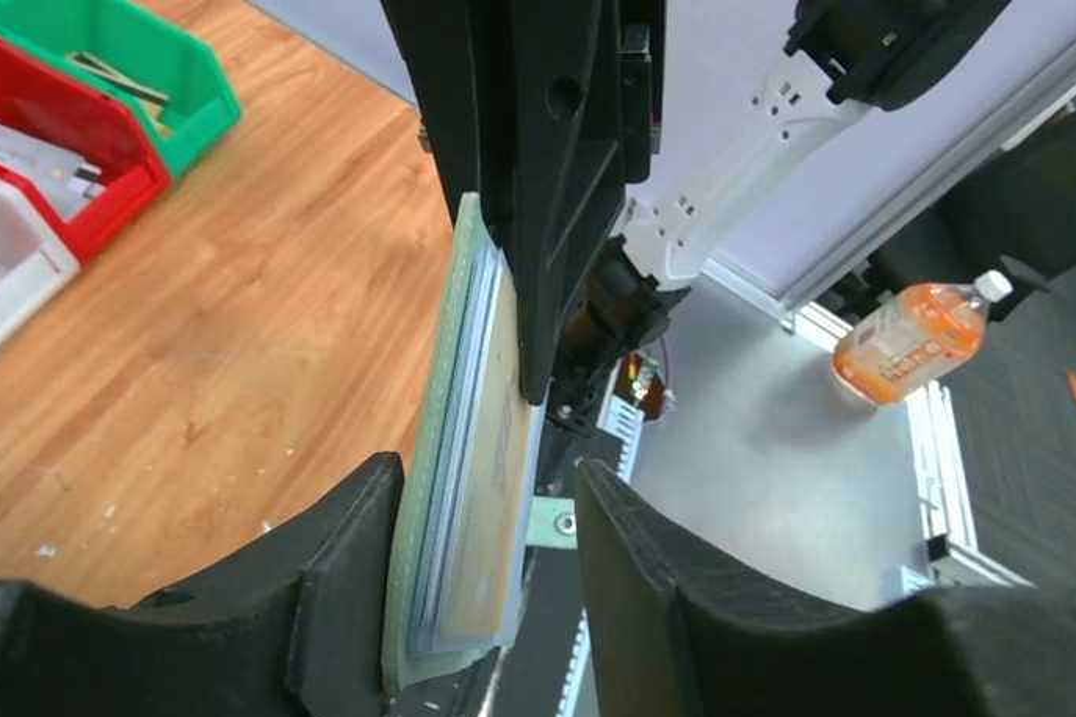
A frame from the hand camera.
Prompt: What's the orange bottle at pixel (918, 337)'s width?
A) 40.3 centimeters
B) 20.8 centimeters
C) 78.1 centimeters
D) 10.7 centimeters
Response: D

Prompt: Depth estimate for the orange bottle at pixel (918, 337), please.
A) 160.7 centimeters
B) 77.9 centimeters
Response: B

